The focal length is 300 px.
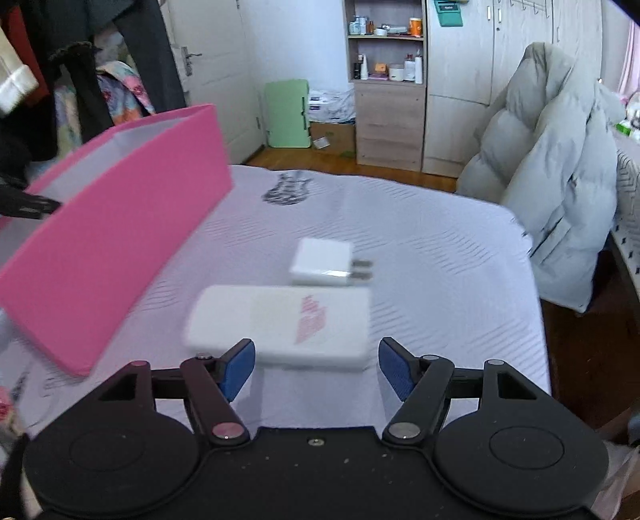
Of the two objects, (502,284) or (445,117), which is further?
(445,117)

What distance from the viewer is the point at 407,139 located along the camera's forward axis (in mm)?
1715

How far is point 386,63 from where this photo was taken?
1558 mm

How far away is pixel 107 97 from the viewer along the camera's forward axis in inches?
29.07

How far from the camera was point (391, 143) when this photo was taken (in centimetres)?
178.1

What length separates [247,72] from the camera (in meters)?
1.865

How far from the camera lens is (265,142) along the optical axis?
2378 millimetres

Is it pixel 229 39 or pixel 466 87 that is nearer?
pixel 466 87

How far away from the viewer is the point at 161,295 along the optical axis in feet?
0.756

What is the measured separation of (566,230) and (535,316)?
1.767ft

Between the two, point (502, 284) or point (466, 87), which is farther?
point (466, 87)

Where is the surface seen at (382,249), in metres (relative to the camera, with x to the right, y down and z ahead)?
(0.054, -0.024, 0.246)

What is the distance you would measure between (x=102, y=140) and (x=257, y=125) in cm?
218.8

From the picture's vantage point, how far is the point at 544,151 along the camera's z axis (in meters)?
0.429

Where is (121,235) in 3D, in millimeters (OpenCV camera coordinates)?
(-155, -34, 199)

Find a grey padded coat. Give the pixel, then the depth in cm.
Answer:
[551, 192], 46.0 cm

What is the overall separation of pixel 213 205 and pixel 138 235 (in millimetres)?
116

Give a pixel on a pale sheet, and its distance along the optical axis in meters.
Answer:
(440,248), 0.242 meters

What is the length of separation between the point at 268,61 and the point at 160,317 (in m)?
2.394
